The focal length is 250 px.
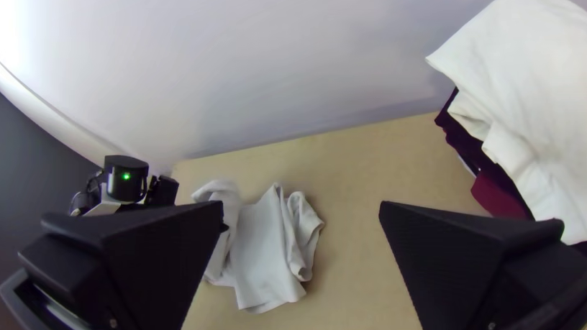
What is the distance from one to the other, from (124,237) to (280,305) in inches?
16.60

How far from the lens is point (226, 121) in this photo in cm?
63.8

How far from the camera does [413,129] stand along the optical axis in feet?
1.300

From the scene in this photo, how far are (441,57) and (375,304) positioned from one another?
338mm

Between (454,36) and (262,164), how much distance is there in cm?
48.0

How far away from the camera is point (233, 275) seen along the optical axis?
18.98 inches

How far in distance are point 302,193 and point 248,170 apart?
0.628ft

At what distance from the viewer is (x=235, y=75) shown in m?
0.486

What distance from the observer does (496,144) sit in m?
0.159

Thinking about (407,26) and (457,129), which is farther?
(407,26)

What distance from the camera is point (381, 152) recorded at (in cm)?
41.7

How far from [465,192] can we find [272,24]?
40.6 cm

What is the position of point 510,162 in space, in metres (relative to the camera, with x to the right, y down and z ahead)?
(0.179, 0.002, 0.146)

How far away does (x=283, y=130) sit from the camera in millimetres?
639

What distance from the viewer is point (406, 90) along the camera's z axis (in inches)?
17.13

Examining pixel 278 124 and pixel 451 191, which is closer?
pixel 451 191

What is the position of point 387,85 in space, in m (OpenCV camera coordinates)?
(0.181, -0.152, 0.436)

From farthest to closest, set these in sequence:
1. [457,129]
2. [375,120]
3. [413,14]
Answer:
1. [375,120]
2. [413,14]
3. [457,129]

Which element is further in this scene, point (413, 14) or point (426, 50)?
point (426, 50)

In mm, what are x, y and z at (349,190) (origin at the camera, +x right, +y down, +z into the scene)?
(97, 46, 424)

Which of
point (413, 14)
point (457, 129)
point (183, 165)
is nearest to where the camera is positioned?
point (457, 129)

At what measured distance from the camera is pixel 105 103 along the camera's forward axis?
646 millimetres

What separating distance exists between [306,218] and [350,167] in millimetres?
123
